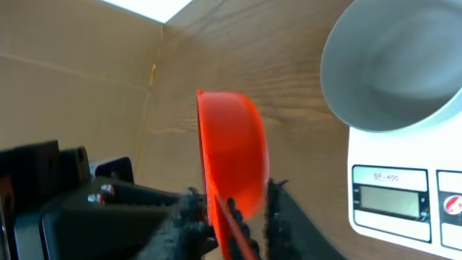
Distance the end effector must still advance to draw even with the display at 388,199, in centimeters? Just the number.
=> 13.9
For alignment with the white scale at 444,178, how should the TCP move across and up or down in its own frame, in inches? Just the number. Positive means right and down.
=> [6.5, 3.0]
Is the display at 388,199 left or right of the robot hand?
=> right
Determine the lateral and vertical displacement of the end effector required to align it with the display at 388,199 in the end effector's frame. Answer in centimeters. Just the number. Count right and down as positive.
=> [13.9, 11.4]
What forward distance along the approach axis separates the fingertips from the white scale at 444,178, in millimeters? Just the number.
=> 119
